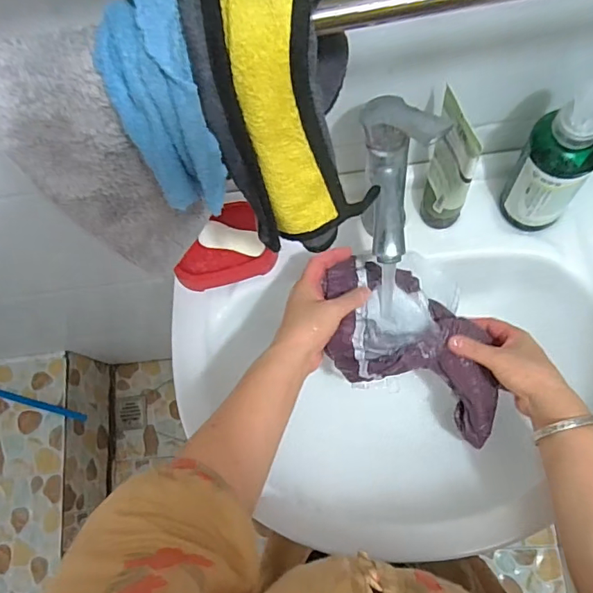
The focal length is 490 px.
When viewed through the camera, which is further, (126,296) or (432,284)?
(126,296)

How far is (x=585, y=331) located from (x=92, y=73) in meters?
0.570

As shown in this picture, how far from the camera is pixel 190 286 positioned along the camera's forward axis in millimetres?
628

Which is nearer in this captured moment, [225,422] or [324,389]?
[225,422]

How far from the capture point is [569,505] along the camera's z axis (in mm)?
377

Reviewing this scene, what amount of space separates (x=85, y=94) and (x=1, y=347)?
137.3cm

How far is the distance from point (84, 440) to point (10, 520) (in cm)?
26.4

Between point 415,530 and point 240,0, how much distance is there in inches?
19.24

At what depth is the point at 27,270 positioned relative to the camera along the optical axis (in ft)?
4.593

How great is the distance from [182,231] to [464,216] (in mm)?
383

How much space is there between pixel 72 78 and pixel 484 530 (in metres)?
0.524

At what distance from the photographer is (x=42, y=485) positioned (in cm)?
123.6

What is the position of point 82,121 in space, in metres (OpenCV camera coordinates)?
(-0.120, -0.096, 0.297)

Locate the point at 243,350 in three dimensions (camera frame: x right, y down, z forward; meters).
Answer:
(-0.067, 0.072, 0.616)

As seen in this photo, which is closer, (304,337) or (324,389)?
(304,337)

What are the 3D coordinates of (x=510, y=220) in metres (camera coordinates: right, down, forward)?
(0.262, -0.088, 0.604)

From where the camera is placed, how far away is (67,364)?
1.345m

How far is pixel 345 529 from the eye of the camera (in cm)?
50.4

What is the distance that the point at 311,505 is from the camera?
20.66 inches

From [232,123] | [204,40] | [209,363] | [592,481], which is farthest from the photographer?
[209,363]

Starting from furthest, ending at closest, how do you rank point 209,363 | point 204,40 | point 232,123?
1. point 209,363
2. point 232,123
3. point 204,40

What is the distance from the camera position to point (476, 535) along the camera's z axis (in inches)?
18.96

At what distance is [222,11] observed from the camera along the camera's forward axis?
0.824 feet
